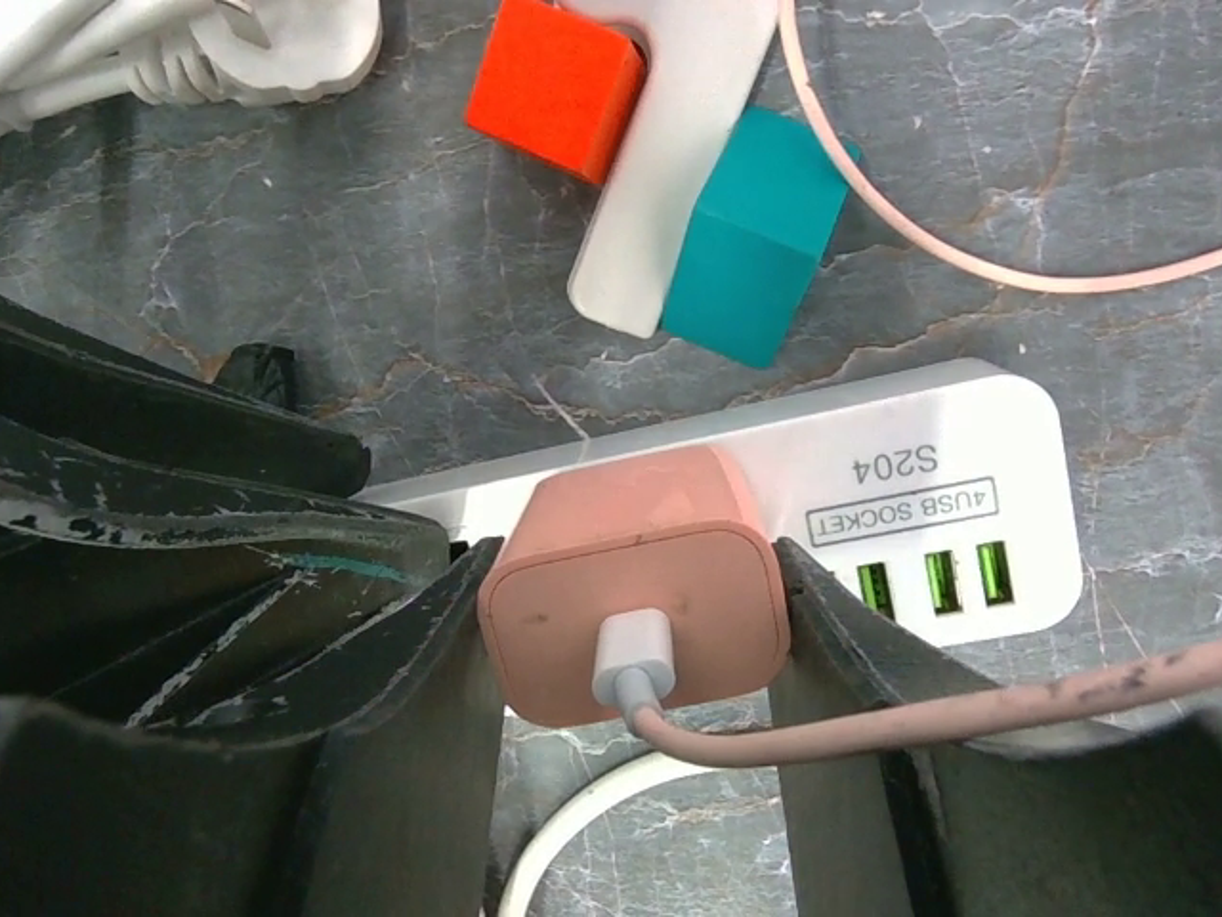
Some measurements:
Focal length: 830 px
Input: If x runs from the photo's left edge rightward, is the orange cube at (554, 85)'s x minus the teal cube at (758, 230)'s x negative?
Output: yes
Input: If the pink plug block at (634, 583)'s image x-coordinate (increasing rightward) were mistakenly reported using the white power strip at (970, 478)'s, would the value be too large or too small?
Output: too large
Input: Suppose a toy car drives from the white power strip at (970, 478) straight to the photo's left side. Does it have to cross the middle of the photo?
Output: yes
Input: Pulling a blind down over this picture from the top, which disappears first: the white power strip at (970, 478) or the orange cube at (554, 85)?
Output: the orange cube
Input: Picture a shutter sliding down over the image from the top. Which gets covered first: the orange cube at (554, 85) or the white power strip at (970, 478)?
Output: the orange cube
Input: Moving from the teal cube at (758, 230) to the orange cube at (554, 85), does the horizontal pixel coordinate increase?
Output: no
